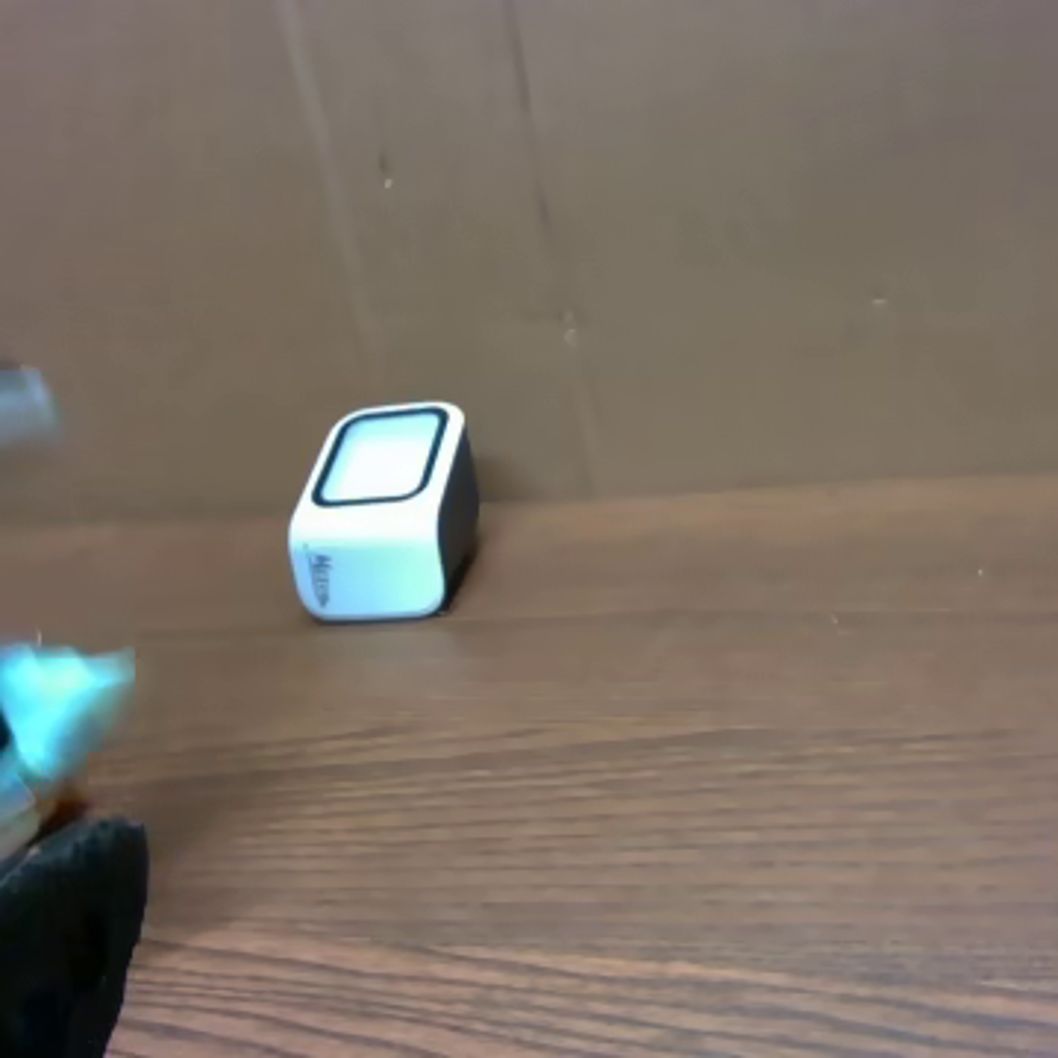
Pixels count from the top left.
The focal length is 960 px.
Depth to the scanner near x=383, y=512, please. around 53 centimeters
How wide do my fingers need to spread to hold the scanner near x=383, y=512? around 11 centimeters
